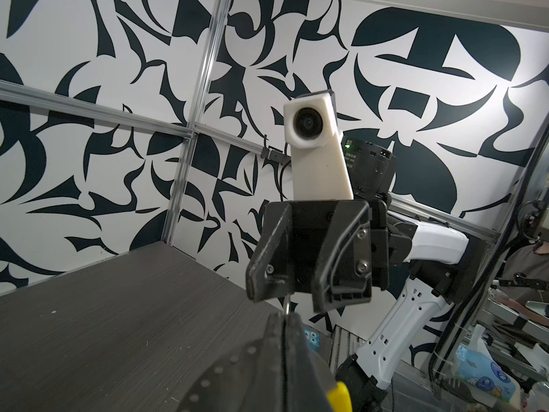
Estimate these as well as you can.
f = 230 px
> Farther one, the spot at column 330, row 230 or the spot at column 116, row 156?
the spot at column 116, row 156
> Which is closer to the camera if you compare the spot at column 509, row 245 and the spot at column 346, row 144?
the spot at column 346, row 144
> Could you estimate how far the spot at column 100, row 131 is from the camera?
61.7 cm
